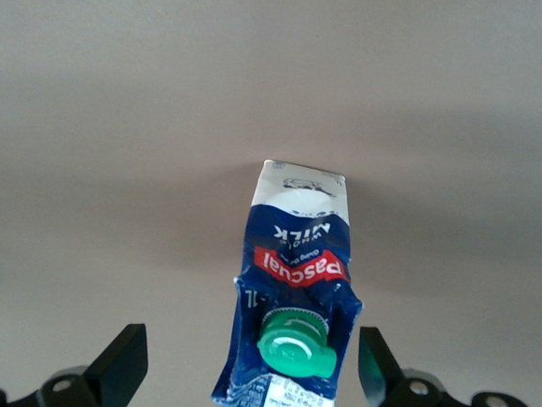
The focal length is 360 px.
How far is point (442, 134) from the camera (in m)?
0.307
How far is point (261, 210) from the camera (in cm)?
22.7
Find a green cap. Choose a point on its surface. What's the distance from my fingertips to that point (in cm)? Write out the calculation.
Where the fingertips would meet: at (256, 335), depth ≈ 16.4 cm
Green cap: at (293, 342), depth ≈ 15.6 cm
Ahead = object depth − fingertip depth = 15.6 − 16.4 = -0.8 cm
Right of the fingertips ≈ 1.6 cm
Down from the fingertips ≈ 0.0 cm
Straight-line distance = √(ahead² + right² + down²) = √((-0.8)² + 1.6² + 0.0²) = 1.8 cm
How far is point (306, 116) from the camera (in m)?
0.312
